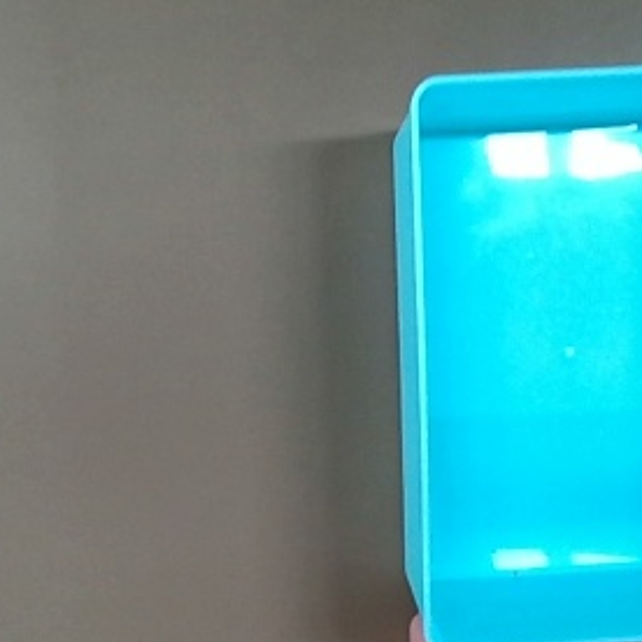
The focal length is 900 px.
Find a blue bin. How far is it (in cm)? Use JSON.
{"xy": [629, 236], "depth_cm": 58.3}
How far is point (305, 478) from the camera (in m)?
0.601
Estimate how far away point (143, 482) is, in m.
0.599
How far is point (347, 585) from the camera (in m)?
0.610
